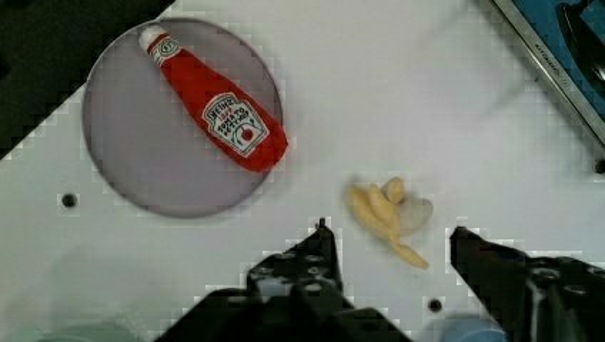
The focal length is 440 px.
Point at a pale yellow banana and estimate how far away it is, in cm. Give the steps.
Position in the image: (383, 210)
Opposite edges: (379, 236), (414, 197)
Size in pixels = sqrt((414 - 379)^2 + (236 - 197)^2) = 52 px
Actual size ≈ 6.9 cm
Distance = focal length * actual size / size in pixels = 440 * 6.9 / 52 = 58.4 cm
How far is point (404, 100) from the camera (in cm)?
57.3
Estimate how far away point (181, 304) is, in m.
0.56
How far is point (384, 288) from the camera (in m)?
0.57
